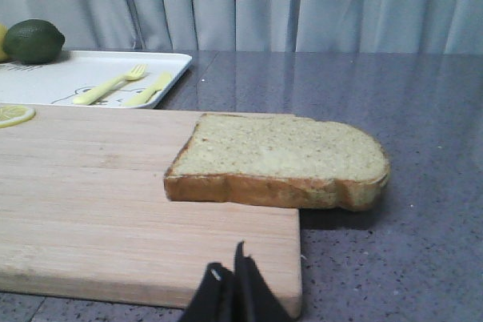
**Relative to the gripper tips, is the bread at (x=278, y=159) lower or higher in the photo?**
higher

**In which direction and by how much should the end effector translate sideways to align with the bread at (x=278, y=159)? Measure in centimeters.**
3.2 to the right

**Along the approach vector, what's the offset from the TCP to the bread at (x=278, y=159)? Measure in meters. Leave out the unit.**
0.156

